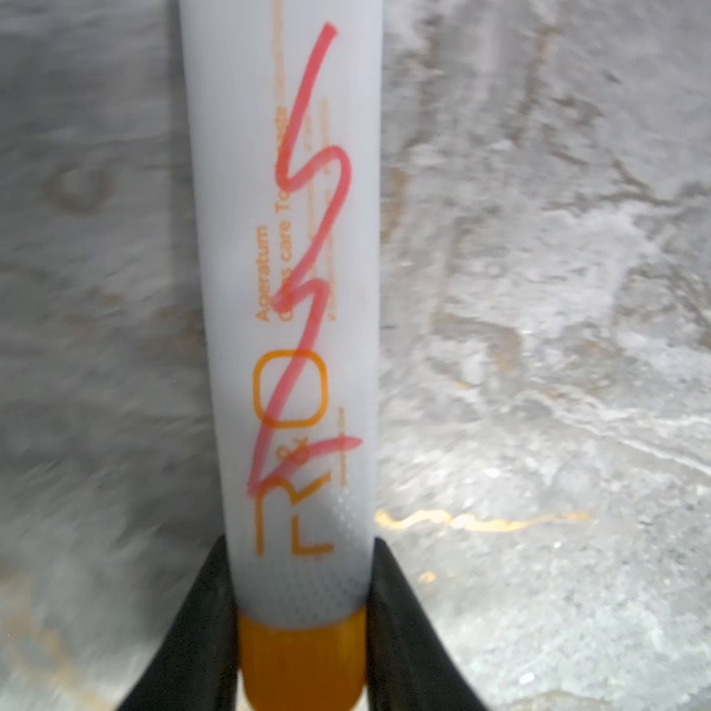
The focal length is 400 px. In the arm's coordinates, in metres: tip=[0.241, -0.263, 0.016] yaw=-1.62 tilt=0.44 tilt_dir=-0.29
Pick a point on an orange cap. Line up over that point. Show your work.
Orange cap: at (304, 670)
Spot straight below the gripper: (309, 568)
Offset right in the image ≈ -0.003 m
Offset up in the image ≈ -0.009 m
Image right, in the arm's axes = (cos(yaw), sin(yaw)) = (cos(-1.62), sin(-1.62)) = (-0.049, -0.999)
Image up, in the arm's axes = (-sin(yaw), cos(yaw)) = (0.999, -0.049)
Move = offset right · image right + offset up · image up = -0.003 · (-0.049, -0.999) + (-0.009) · (0.999, -0.049) = (-0.009, 0.003) m
Target = tip + move = (0.241, -0.263) + (-0.009, 0.003) = (0.232, -0.260) m
Length of the move = √((-0.009)² + 0.003²) = 0.009 m
Already lined up (within 0.02 m)? 0.009 < 0.02, so yes
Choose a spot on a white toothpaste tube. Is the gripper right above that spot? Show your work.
White toothpaste tube: at (280, 60)
Spot straight below the gripper: (309, 568)
Offset right in the image ≈ -0.007 m
Offset up in the image ≈ 0.098 m
Image right, in the arm's axes = (cos(yaw), sin(yaw)) = (cos(-1.62), sin(-1.62)) = (-0.049, -0.999)
Image up, in the arm's axes = (-sin(yaw), cos(yaw)) = (0.999, -0.049)
Move = offset right · image right + offset up · image up = -0.007 · (-0.049, -0.999) + 0.098 · (0.999, -0.049) = (0.098, 0.002) m
Target = tip + move = (0.241, -0.263) + (0.098, 0.002) = (0.339, -0.261) m
Length of the move = √(0.098² + 0.002²) = 0.098 m
Lined up (within 0.02 m)? 0.098 ≥ 0.02, so no
